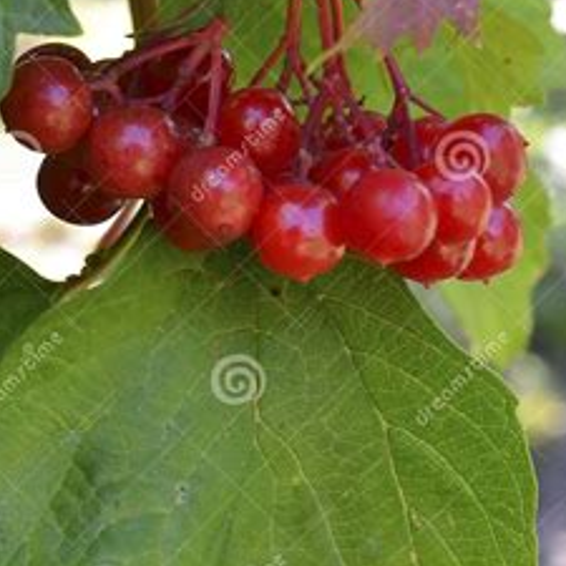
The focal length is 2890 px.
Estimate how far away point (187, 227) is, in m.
0.272
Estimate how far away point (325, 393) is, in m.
0.281
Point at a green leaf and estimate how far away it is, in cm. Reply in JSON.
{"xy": [242, 433], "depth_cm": 27.6}
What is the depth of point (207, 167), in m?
0.266
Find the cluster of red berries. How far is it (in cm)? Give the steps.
Position in the image: (272, 147)
Edges: (6, 96), (509, 197)
Size in the image = √((509 − 6)² + (197 − 96)²) = 513 px
Physical size ≈ 4.8 cm
Distance = focal length × physical size / size in the image = 2890 × 4.8 / 513 = 27.0 cm
